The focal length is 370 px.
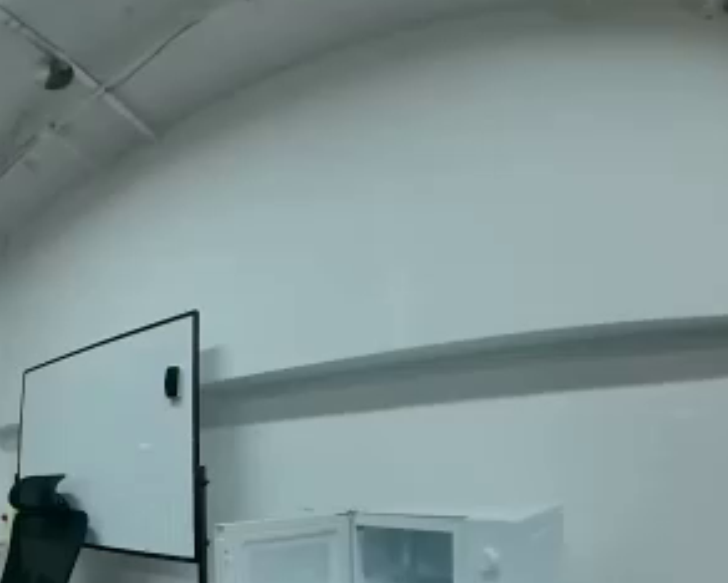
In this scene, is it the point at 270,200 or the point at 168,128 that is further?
the point at 168,128

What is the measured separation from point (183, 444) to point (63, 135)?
2.157 m

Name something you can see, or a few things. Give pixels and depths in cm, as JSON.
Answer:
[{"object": "microwave", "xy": [459, 569], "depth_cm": 62.2}]

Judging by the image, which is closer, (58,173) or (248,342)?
(248,342)

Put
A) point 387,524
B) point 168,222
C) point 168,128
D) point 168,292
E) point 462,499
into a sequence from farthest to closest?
point 168,128, point 168,222, point 168,292, point 462,499, point 387,524

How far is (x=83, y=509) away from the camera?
3.419 ft

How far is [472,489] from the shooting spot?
1.130 meters

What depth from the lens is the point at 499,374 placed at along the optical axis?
128.0 centimetres

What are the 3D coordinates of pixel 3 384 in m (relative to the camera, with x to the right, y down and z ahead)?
(-2.309, 0.440, 1.693)

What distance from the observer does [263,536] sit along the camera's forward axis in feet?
2.191

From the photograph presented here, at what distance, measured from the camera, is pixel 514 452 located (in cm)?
116.0

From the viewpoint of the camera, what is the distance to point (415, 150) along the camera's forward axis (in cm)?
156.7

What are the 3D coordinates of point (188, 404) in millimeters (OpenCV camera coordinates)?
(-585, 364, 1140)

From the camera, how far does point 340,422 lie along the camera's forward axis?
4.296ft

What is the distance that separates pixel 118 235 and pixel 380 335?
1.560 metres

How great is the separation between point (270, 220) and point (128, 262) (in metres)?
0.814

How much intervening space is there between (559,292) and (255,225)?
1.135 metres

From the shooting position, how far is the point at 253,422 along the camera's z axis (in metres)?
1.370
